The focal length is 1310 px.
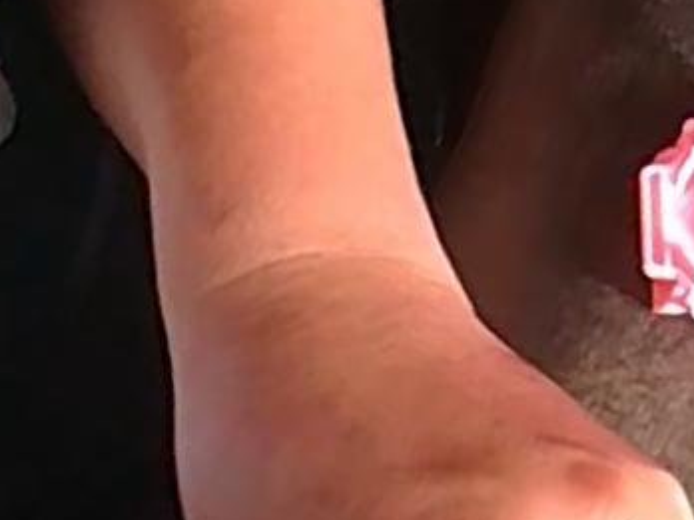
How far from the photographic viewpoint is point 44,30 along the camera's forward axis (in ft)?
1.12

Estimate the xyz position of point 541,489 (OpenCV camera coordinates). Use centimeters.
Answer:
(2.9, 3.4, 19.4)

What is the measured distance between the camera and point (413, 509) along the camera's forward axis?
193mm

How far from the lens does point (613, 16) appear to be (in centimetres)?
31.3

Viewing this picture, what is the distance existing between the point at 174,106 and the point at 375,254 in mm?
60

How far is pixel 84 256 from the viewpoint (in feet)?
1.21

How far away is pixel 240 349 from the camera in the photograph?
0.23 meters

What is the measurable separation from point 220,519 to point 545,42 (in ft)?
0.53

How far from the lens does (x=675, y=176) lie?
273 mm

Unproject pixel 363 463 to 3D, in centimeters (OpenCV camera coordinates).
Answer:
(0.3, 3.1, 20.2)

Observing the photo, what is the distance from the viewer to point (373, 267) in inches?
9.43

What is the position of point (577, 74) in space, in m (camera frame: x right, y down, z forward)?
(0.055, -0.045, 0.312)

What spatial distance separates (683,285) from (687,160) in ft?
0.09

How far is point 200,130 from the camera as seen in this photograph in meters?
0.26

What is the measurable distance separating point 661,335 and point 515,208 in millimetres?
48

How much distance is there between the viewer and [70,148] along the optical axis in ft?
1.18
